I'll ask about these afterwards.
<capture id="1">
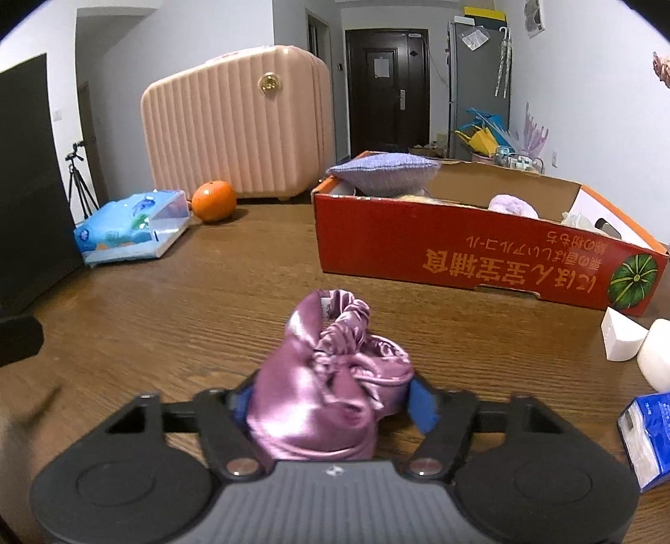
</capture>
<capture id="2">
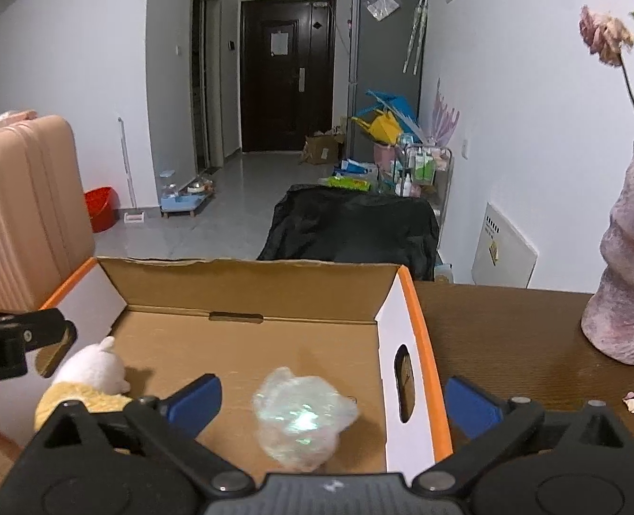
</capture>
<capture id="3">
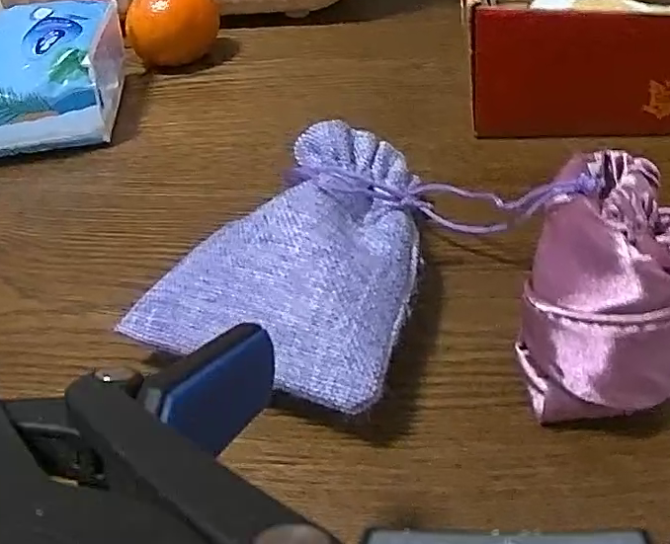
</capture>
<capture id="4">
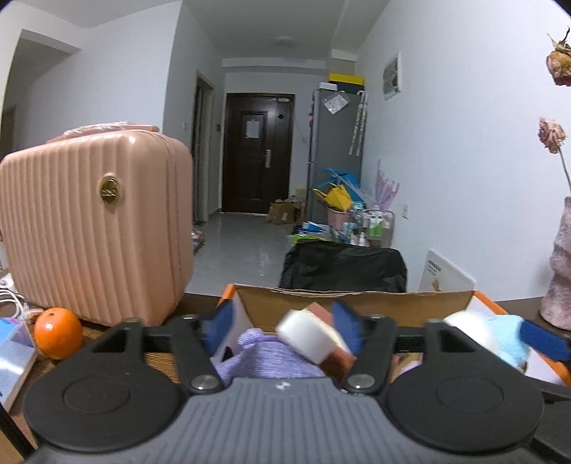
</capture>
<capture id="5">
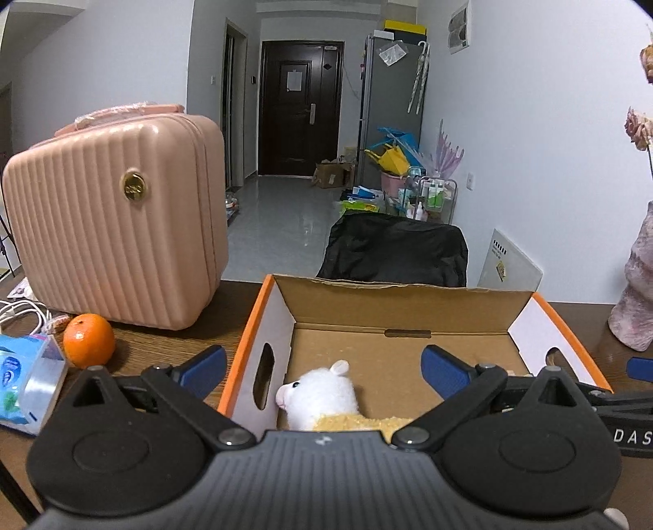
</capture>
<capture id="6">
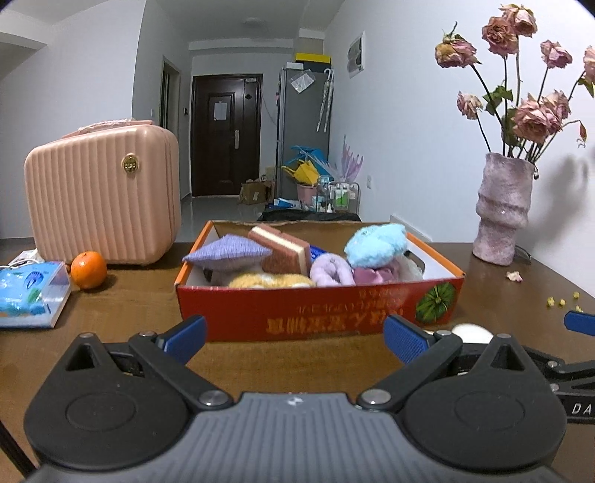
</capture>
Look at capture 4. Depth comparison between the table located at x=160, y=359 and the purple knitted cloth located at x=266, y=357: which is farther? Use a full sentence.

Between the table located at x=160, y=359 and the purple knitted cloth located at x=266, y=357, the object deeper in the scene is the table.

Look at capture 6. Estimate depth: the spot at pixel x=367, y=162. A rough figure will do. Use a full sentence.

The estimated depth of the spot at pixel x=367, y=162 from the camera is 1882 millimeters.

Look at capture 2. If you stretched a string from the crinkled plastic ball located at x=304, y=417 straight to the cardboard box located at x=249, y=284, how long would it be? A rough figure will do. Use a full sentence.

The Euclidean distance from the crinkled plastic ball located at x=304, y=417 to the cardboard box located at x=249, y=284 measures 170 millimeters.

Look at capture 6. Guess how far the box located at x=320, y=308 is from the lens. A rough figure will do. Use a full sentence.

The distance from the camera to the box located at x=320, y=308 is 278 millimeters.

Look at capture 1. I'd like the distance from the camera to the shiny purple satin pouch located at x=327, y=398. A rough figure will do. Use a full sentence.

The range from the camera to the shiny purple satin pouch located at x=327, y=398 is 100 millimeters.

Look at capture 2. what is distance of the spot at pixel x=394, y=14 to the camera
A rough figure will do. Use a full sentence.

The camera is separated from the spot at pixel x=394, y=14 by 2201 millimeters.

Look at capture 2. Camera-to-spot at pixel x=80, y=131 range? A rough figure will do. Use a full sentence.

The spot at pixel x=80, y=131 lies at roughly 2273 millimeters from the camera.

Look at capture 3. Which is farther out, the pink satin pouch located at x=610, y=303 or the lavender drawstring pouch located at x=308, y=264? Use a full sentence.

Out of the pink satin pouch located at x=610, y=303 and the lavender drawstring pouch located at x=308, y=264, the one further from the camera is the lavender drawstring pouch.

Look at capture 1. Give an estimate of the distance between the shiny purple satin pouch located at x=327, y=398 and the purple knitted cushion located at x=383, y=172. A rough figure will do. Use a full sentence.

The distance of the shiny purple satin pouch located at x=327, y=398 from the purple knitted cushion located at x=383, y=172 is about 209 millimeters.

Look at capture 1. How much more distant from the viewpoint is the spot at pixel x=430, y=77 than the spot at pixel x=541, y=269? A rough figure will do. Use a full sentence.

Taking the spot at pixel x=541, y=269 as the reference, the spot at pixel x=430, y=77 is farther away by 3224 millimeters.

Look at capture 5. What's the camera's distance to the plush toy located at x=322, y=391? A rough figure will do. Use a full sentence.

The plush toy located at x=322, y=391 appears at a camera distance of 221 millimeters.

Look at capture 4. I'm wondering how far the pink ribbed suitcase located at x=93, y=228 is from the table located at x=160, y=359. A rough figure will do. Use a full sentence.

The table located at x=160, y=359 and the pink ribbed suitcase located at x=93, y=228 sit about 157 millimeters from each other.

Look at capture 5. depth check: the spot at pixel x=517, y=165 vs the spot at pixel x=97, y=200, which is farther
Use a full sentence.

For the spot at pixel x=517, y=165 versus the spot at pixel x=97, y=200, the deeper object is the spot at pixel x=517, y=165.

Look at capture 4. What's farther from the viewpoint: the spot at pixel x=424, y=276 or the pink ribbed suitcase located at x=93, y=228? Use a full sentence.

Comparing how far the spot at pixel x=424, y=276 and the pink ribbed suitcase located at x=93, y=228 are from the camera, the farther is the spot at pixel x=424, y=276.

